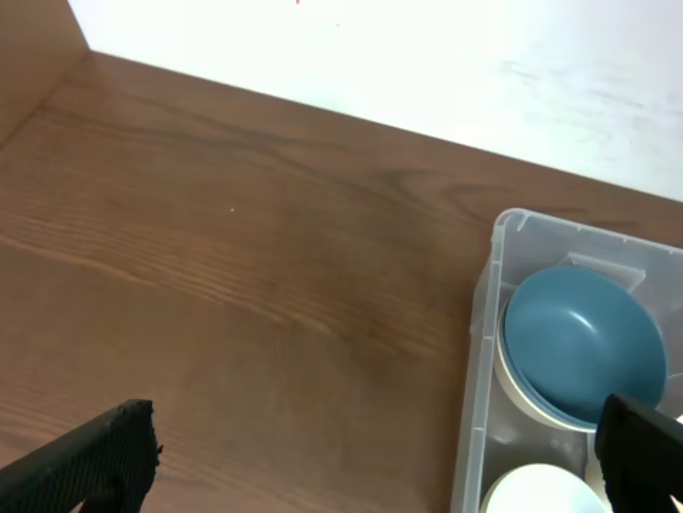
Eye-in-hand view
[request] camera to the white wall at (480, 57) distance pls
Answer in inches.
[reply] around 23 in
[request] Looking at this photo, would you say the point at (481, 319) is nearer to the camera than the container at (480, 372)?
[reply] no
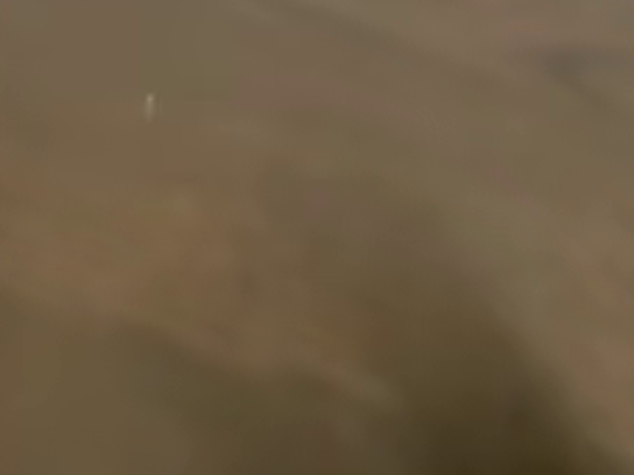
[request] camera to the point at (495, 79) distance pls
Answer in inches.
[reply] around 20 in
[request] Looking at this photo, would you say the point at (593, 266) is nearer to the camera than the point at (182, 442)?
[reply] no
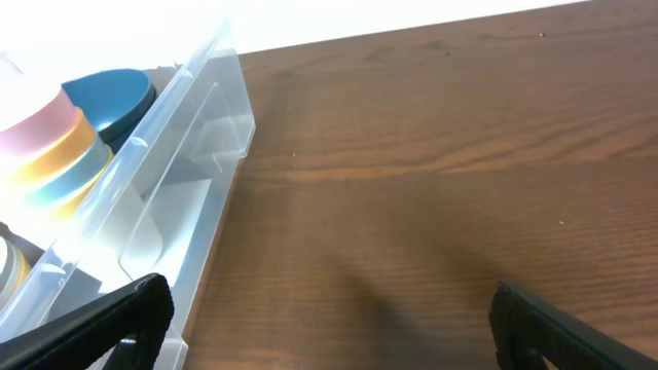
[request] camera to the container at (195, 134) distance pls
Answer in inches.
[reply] around 10 in
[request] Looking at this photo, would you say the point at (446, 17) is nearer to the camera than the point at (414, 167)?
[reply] no
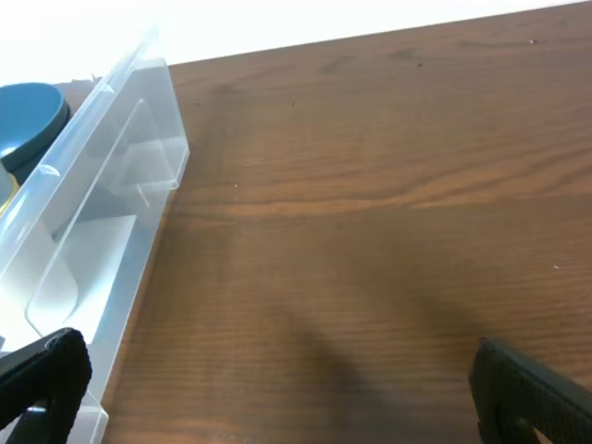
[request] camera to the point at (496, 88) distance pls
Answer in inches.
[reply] around 16 in
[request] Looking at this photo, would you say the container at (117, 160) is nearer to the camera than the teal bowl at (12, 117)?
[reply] yes
